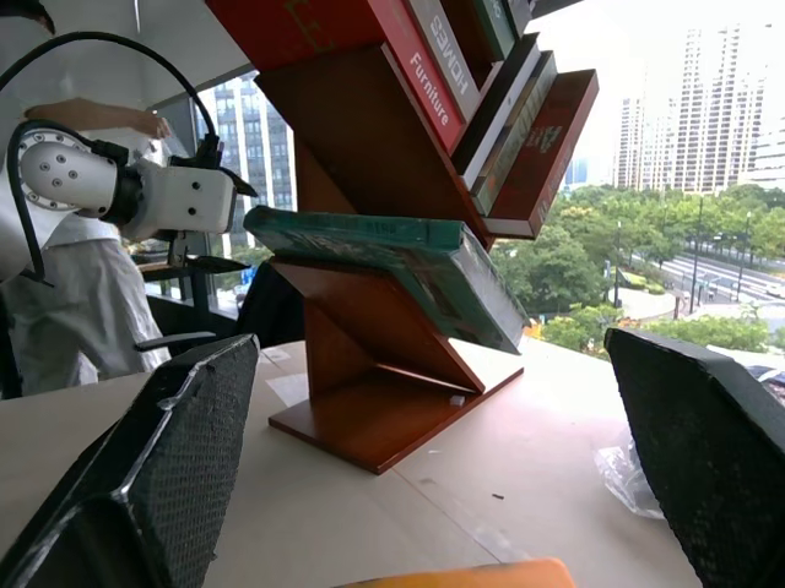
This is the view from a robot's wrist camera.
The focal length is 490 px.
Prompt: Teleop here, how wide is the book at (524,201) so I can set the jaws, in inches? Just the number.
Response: 1.8

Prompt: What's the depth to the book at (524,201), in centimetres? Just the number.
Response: 44.0

